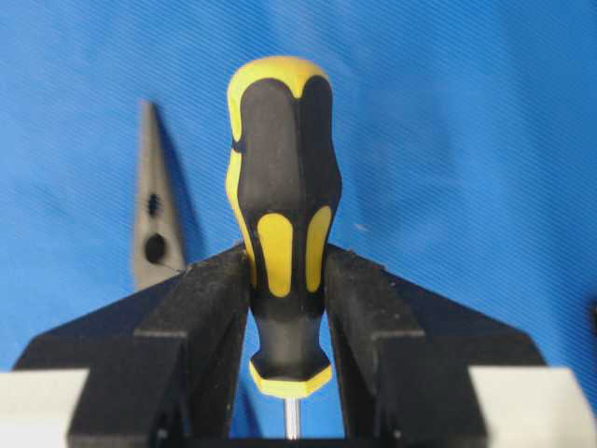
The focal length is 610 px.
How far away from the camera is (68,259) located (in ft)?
0.648

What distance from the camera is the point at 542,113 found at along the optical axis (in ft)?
0.603

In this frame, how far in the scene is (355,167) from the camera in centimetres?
18.9

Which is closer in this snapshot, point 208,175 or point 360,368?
point 360,368

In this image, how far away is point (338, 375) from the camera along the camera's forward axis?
12.7cm

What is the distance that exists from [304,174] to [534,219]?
3.95 inches

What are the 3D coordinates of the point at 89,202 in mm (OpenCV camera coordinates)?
(-66, -10, 194)

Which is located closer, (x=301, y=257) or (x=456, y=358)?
(x=456, y=358)

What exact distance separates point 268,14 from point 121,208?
76 millimetres

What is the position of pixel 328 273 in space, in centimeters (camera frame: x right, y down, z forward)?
(0.7, 0.9, 13.1)

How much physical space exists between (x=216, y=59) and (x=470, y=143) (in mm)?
82

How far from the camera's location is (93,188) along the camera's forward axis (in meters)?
0.194

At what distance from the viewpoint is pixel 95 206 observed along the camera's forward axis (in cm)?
19.5

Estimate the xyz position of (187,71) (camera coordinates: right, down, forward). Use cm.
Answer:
(-3.3, -5.0, 18.7)

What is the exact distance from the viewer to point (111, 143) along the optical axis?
19.1cm

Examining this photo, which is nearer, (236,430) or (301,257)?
(301,257)

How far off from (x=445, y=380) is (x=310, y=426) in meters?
0.132

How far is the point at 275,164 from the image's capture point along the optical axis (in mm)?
120

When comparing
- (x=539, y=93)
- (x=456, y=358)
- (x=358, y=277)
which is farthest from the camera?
(x=539, y=93)

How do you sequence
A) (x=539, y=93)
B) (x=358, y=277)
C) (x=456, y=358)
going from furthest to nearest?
(x=539, y=93) > (x=358, y=277) > (x=456, y=358)

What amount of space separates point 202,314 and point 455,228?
11.3cm

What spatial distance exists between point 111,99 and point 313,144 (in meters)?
0.095

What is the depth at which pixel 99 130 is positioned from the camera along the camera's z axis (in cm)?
19.1
